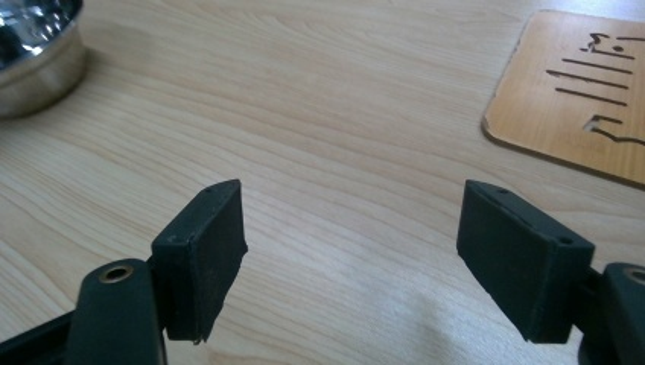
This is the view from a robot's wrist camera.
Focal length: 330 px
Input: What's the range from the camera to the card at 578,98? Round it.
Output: 19 cm
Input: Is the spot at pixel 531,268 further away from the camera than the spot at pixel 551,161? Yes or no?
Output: no
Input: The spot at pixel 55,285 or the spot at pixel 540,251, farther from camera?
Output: the spot at pixel 55,285
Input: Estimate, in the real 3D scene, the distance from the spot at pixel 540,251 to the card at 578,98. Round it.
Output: 17 cm
